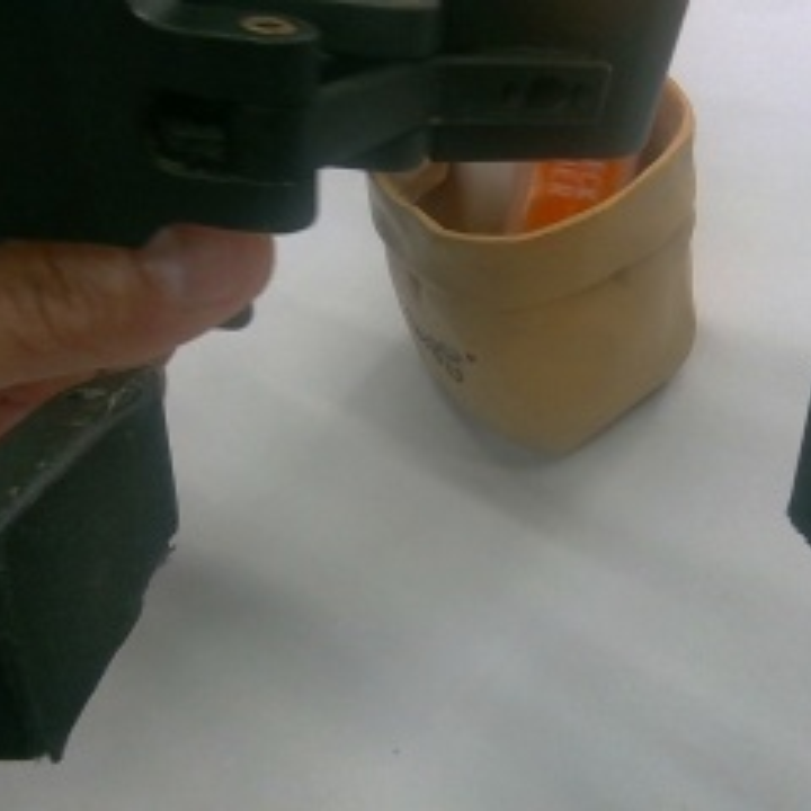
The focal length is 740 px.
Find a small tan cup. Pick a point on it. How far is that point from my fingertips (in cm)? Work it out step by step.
Where the fingertips would meet: pixel (489, 448), depth ≈ 11.2 cm
Small tan cup: pixel (549, 312), depth ≈ 15.4 cm
Forward = object depth - fingertip depth = 15.4 - 11.2 = 4.2 cm
Right of the fingertips ≈ 1.6 cm
Down from the fingertips ≈ -2.6 cm
Total distance = sqrt(forward^2 + right^2 + down^2) = sqrt(4.2^2 + 1.6^2 + (-2.6)^2) = 5.2 cm
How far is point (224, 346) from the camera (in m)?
0.258
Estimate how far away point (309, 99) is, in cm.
7.1
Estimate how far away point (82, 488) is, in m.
0.075
